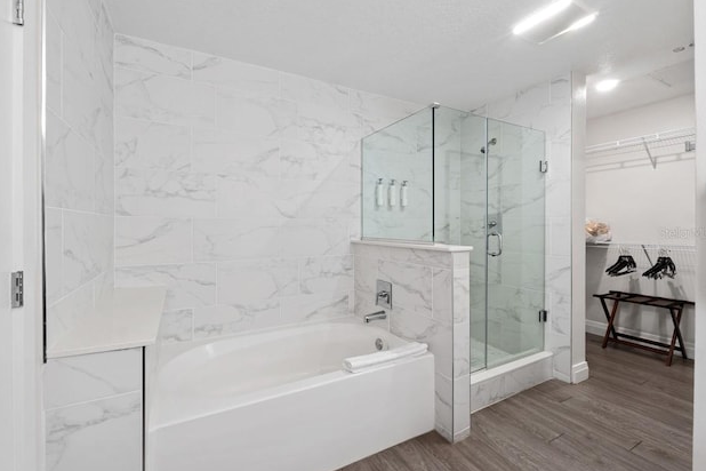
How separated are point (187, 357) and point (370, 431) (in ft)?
3.84

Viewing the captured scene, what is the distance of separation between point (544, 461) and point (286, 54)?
9.14 feet

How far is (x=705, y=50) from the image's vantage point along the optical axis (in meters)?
0.97

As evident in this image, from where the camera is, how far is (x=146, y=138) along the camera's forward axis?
2.01 metres

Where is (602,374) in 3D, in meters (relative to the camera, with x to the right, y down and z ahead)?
(1.97, 1.09, 2.60)

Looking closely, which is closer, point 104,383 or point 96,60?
point 104,383

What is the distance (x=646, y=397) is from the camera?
223 cm

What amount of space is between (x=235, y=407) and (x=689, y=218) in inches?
152

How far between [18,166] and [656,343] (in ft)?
14.1

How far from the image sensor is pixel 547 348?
2.63 metres

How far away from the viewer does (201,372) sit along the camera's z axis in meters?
2.02

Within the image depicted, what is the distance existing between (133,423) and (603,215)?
4235 mm

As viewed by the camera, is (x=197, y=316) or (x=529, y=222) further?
(x=529, y=222)

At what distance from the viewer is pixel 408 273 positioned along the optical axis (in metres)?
2.14

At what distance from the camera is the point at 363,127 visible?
111 inches

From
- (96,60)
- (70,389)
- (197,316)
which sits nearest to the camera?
(70,389)

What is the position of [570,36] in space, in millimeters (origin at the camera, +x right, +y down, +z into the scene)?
(1333, -1222, 2003)

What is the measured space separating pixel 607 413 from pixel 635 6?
7.68ft

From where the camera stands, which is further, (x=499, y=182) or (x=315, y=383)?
(x=499, y=182)

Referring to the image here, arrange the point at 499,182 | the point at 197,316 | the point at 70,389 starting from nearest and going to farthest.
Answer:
the point at 70,389, the point at 197,316, the point at 499,182

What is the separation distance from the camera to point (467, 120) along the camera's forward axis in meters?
2.41

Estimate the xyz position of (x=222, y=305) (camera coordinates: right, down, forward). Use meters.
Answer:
(-0.90, 0.48, 2.25)

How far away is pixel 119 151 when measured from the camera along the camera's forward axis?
1951 millimetres
